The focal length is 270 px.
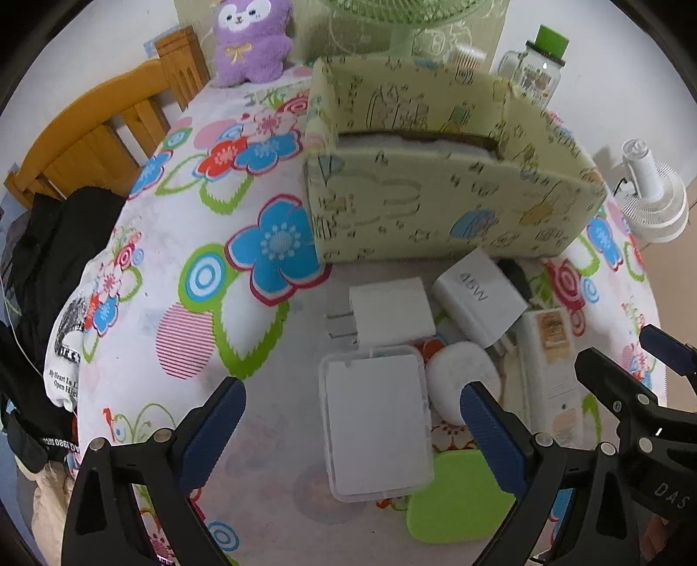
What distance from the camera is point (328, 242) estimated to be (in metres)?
0.162

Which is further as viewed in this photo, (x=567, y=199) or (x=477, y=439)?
(x=567, y=199)

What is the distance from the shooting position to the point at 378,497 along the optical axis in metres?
0.115

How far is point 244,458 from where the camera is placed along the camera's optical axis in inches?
5.69

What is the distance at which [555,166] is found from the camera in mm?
148

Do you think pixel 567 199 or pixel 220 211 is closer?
pixel 567 199

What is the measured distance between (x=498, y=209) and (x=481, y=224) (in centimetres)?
1.7

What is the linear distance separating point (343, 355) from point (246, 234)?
0.400ft

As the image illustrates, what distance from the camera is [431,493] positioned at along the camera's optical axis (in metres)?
0.134

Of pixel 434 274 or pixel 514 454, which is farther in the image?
pixel 434 274

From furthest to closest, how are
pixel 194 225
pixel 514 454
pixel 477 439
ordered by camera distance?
pixel 194 225, pixel 477 439, pixel 514 454

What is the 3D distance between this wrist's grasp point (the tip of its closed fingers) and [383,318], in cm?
3.9

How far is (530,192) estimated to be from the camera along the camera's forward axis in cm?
11.2

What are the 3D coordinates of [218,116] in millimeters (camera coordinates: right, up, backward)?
(-182, 258, -267)

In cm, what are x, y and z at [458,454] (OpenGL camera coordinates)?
(6.9, -9.7, -14.3)

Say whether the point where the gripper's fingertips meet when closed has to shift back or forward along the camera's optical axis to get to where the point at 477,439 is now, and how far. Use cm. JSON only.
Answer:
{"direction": "back", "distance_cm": 4.1}

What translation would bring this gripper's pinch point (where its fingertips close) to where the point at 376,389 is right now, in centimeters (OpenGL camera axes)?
(1.3, -1.0, -0.4)

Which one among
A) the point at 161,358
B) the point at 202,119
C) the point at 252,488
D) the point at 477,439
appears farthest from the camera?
the point at 202,119

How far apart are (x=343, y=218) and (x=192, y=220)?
0.514 feet

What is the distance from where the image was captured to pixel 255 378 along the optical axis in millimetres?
163

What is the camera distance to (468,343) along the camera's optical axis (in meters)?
0.156

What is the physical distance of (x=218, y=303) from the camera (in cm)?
18.0

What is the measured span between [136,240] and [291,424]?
23.1 cm

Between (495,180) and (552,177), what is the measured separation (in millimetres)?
38

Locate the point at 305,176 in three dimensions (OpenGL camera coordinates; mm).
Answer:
(-22, 60, -115)

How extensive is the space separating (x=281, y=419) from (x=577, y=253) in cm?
31.3

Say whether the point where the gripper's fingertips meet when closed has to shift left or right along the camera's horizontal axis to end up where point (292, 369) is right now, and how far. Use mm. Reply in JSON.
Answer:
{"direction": "left", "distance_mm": 37}
